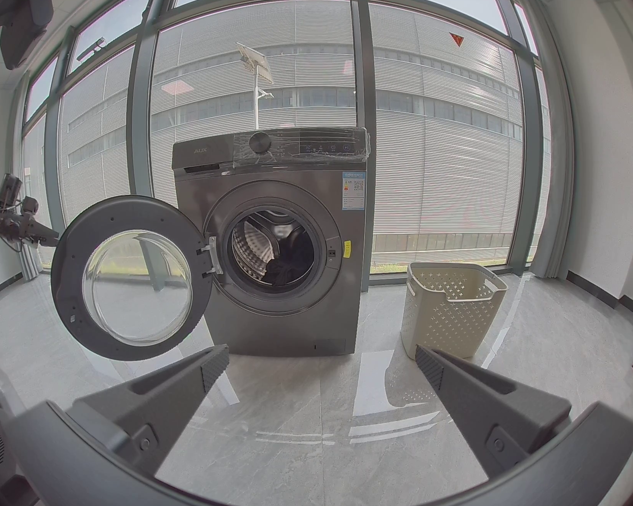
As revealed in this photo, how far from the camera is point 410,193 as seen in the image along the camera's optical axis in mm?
1142

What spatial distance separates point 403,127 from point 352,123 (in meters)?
0.306

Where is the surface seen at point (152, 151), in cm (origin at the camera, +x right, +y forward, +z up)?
(-113.4, 104.1, 69.2)

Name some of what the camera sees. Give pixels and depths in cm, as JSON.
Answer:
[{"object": "laundry basket", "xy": [450, 307], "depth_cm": 60.2}, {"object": "washing machine", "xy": [278, 174], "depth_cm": 52.3}]

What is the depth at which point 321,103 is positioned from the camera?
995 millimetres

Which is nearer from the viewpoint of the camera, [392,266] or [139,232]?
[139,232]

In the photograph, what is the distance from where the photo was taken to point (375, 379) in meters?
0.662

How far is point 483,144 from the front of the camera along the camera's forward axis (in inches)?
40.07

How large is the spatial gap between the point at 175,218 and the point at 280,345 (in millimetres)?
586

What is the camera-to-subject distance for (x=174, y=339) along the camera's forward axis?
0.489m

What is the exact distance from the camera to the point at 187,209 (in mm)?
551

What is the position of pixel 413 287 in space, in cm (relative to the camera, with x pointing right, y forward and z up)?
(35.8, 68.8, -13.0)

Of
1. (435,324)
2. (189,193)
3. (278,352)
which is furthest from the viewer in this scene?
(278,352)

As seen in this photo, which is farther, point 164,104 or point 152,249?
point 164,104

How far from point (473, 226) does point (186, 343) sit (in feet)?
6.386

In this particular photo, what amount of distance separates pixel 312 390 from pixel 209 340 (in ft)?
1.791

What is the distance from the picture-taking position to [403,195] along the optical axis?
114.7 cm

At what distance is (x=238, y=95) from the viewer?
3.139ft
